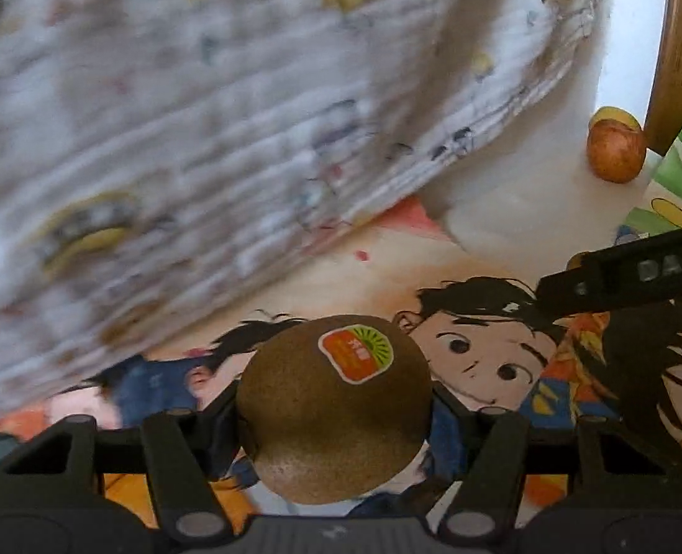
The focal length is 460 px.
| depth reading for pixel (94, 413) (m) | 0.172 |
| closer to viewer pixel (230, 169) vs pixel (520, 105) | pixel (230, 169) |
| depth at pixel (468, 399) (m) | 0.195 |
| depth at pixel (502, 344) (m) | 0.223 |
| pixel (593, 374) camera depth (m) | 0.205 |
